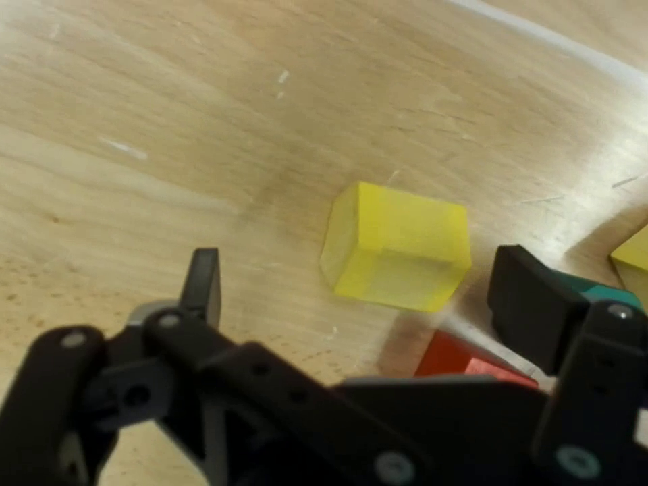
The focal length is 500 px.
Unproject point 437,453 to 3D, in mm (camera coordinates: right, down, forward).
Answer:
(18, 33, 79)

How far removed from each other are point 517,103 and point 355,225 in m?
0.094

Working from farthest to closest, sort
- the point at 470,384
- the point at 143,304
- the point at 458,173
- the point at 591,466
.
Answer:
the point at 458,173 → the point at 143,304 → the point at 470,384 → the point at 591,466

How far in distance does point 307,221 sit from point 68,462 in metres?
0.131

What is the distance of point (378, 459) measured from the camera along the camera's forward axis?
0.223 feet

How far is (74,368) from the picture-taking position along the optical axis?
91 millimetres

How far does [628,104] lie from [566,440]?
19.2cm

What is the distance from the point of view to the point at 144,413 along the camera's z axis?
0.113 metres

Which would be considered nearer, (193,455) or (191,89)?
(193,455)

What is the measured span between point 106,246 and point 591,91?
0.203m

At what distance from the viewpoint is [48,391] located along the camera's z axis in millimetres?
85

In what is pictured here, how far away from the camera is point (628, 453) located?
0.078 metres

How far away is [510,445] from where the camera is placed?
0.081 m

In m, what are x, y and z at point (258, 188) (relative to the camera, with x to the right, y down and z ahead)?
(-0.025, -0.021, 0.187)

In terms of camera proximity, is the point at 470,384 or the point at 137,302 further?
the point at 137,302

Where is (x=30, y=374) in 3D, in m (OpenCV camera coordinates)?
(-0.055, 0.025, 0.089)

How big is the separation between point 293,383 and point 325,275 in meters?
0.100

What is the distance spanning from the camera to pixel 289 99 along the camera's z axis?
0.605 ft

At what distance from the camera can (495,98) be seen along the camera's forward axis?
204 mm

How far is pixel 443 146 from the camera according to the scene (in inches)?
7.94

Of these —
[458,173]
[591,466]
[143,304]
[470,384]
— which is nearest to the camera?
[591,466]

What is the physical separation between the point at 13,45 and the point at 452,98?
16.0 centimetres
